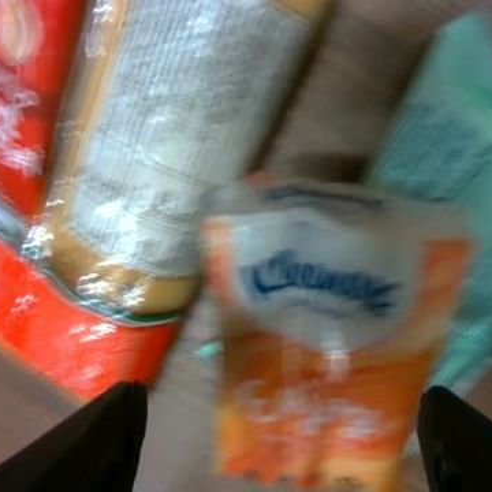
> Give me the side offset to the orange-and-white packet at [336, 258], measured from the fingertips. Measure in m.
Right: 0.010 m.
